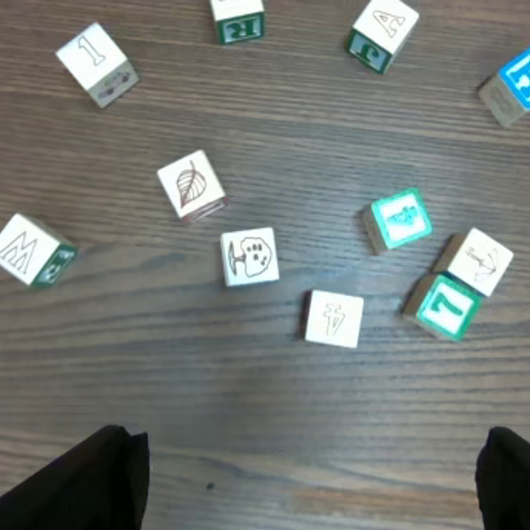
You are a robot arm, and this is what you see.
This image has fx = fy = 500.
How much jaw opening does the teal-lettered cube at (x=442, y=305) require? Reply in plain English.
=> Best guess: 37mm.
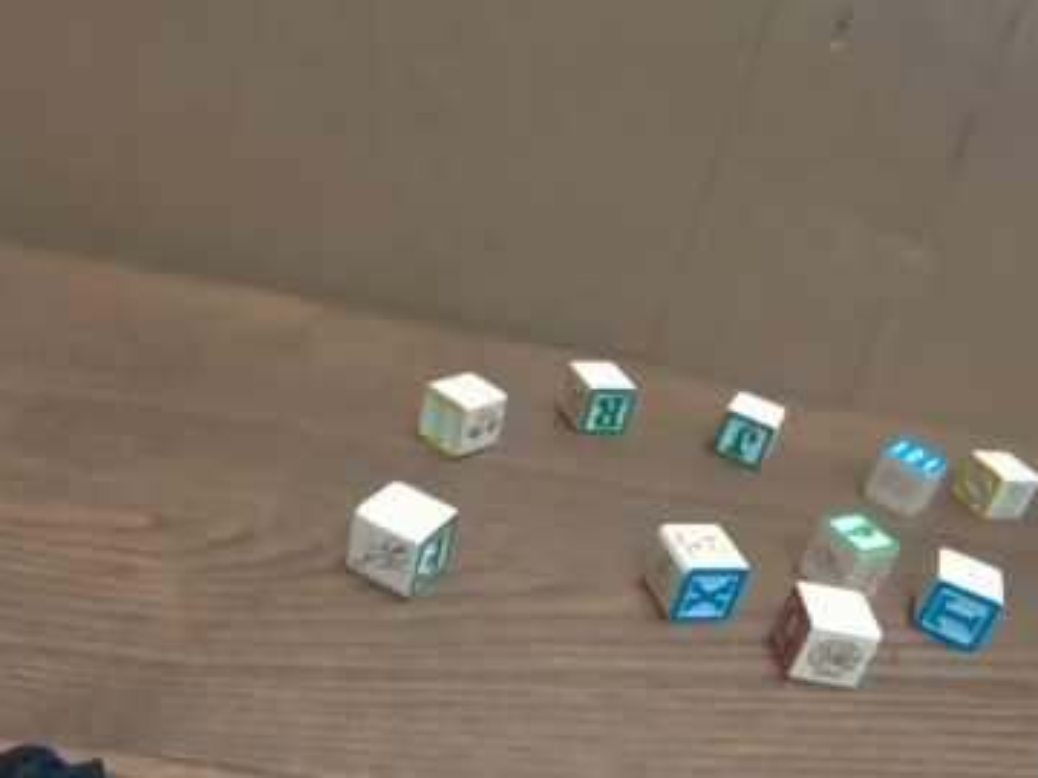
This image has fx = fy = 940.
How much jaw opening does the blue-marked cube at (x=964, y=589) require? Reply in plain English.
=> Best guess: 35mm.
